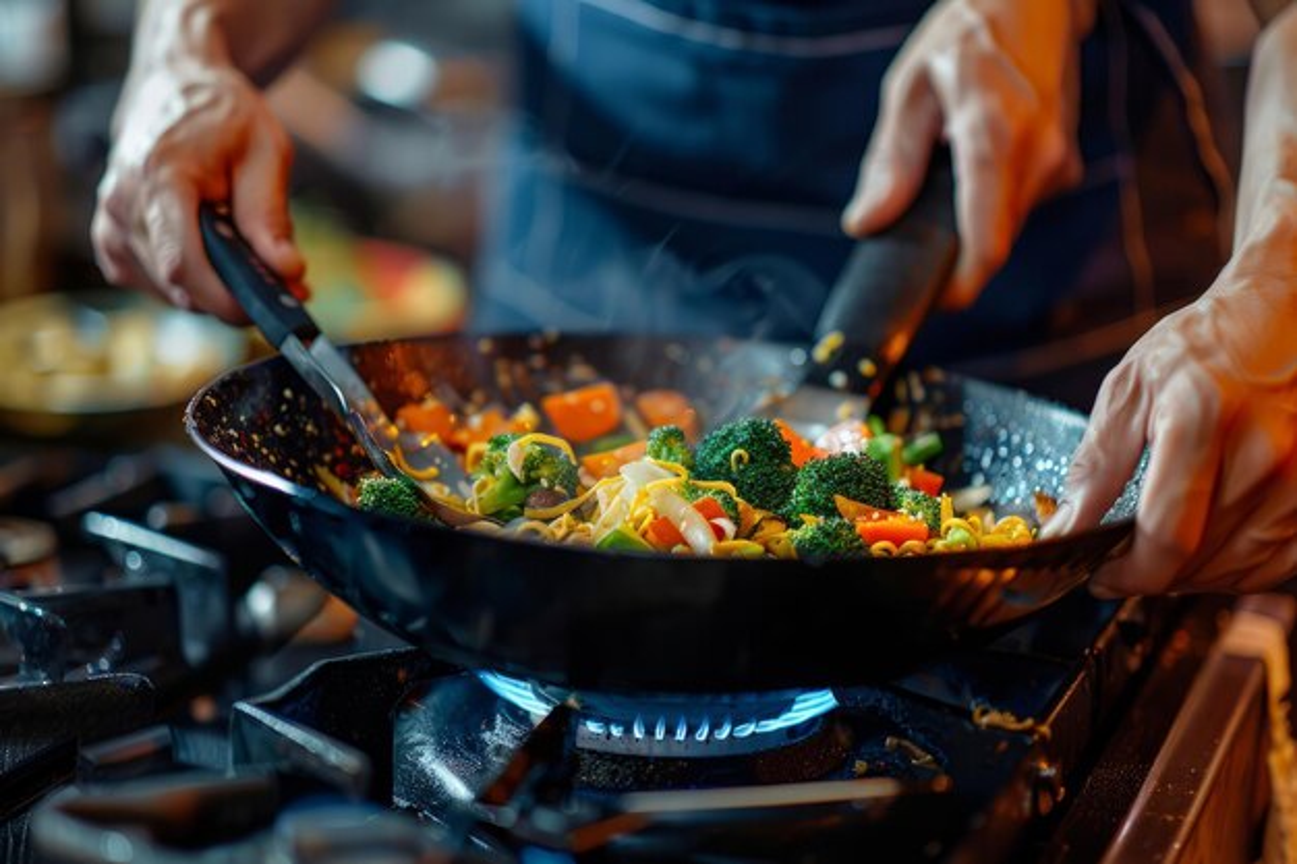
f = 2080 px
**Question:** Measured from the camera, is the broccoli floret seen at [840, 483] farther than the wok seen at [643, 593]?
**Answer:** Yes.

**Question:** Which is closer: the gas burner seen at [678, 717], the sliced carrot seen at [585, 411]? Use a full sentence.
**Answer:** Measured from the camera, the closer of the gas burner seen at [678, 717] and the sliced carrot seen at [585, 411] is the gas burner.

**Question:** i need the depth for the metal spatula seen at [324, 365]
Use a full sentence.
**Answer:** Along the camera's viewing axis, the metal spatula seen at [324, 365] is 76.6 cm out.

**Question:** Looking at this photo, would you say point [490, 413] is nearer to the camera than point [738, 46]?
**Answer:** Yes.

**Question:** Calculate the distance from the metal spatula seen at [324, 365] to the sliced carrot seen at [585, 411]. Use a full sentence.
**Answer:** Between the metal spatula seen at [324, 365] and the sliced carrot seen at [585, 411], the distance is 13.0 cm.

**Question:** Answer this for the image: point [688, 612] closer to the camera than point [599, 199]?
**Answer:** Yes.

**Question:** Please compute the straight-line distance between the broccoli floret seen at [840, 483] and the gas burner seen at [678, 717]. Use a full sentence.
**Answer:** The distance from the broccoli floret seen at [840, 483] to the gas burner seen at [678, 717] is 10.7 cm.

